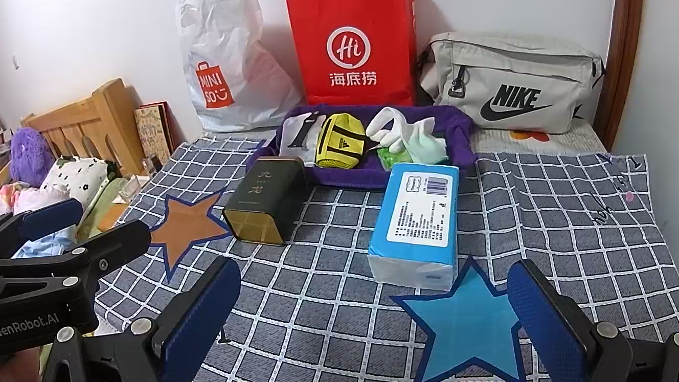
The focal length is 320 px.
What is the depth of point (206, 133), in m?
0.66
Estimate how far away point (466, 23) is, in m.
0.61
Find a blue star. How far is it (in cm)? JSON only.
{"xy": [462, 333], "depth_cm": 28.0}
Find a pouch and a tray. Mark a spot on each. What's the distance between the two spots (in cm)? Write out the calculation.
Pouch: pixel (340, 141), depth ≈ 52.5 cm
Tray: pixel (458, 141), depth ≈ 50.8 cm
Offset in the image plane ≈ 19.6 cm
Depth offset = 52.5 − 50.8 = 1.7 cm
Distance = √(offset in the image plane² + depth offset²) = √(19.6² + 1.7²) = 19.7 cm
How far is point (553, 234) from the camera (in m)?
0.36
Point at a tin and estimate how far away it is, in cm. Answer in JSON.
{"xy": [265, 199], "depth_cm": 38.1}
